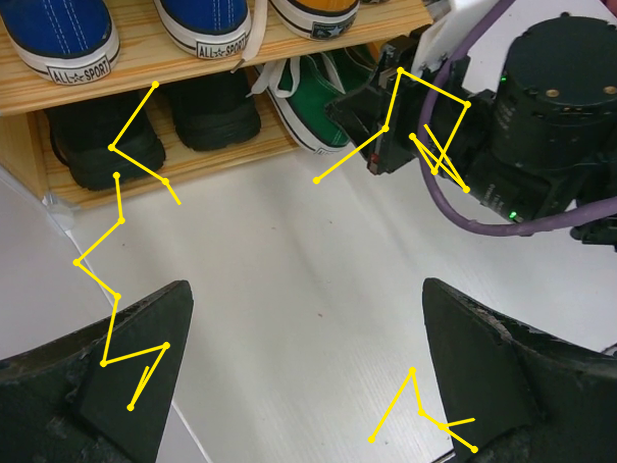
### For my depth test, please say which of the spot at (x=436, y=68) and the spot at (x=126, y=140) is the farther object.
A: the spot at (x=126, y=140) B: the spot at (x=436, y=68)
A

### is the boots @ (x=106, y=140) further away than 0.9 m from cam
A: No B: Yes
A

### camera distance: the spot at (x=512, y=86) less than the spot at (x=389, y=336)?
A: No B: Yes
B

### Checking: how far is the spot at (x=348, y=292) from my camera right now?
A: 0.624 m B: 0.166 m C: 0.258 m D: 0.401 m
D

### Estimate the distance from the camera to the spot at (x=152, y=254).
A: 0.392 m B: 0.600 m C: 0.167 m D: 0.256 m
A

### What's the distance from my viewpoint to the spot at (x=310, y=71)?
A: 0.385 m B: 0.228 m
A

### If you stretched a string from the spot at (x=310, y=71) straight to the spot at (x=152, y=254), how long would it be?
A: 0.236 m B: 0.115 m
A

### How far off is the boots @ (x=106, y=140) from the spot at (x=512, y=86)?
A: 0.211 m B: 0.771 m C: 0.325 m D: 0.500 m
C

